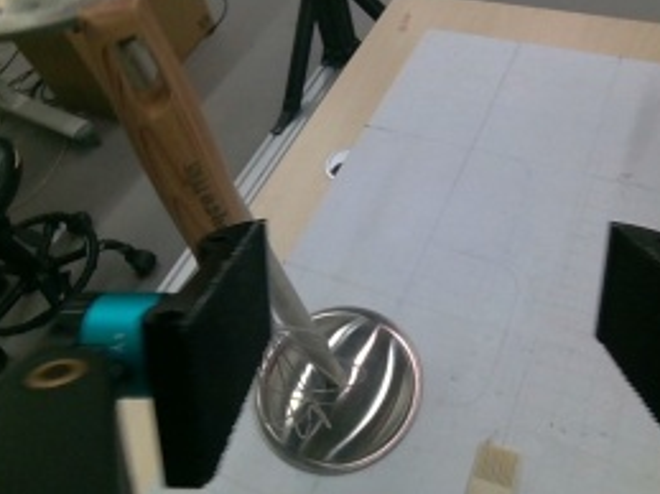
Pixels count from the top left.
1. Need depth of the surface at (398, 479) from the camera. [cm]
43 centimeters
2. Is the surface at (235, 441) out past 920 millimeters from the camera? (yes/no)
no
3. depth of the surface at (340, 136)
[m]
0.68 meters
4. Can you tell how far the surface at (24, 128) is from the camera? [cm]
186 centimeters
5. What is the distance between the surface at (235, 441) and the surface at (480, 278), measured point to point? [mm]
259 millimeters
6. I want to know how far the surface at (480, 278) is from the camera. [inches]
20 inches
